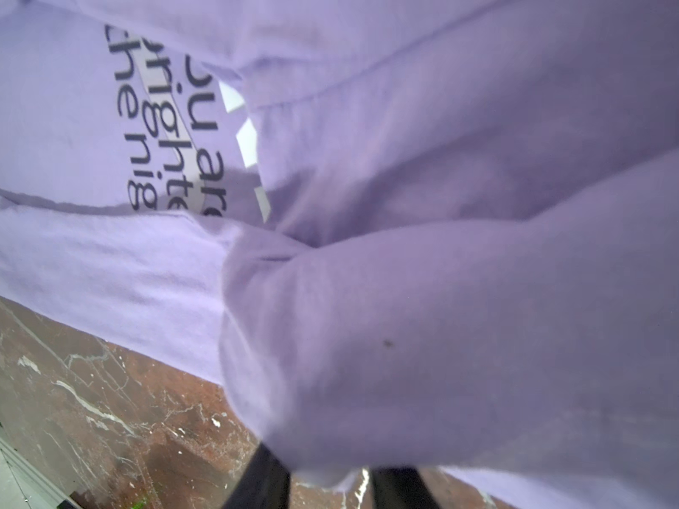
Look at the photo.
the point at (364, 107) depth from viewpoint (centimetres)	8.4
camera depth of the point at (394, 121) (centimetres)	8.1
nearest to cam (the point at (306, 199)|the point at (669, 110))	point at (669, 110)
d(the point at (306, 199), the point at (669, 110)) (centimetres)	8.8
depth reading for the point at (487, 67) (centimetres)	7.1
measured depth of the point at (542, 97) (centimetres)	7.1
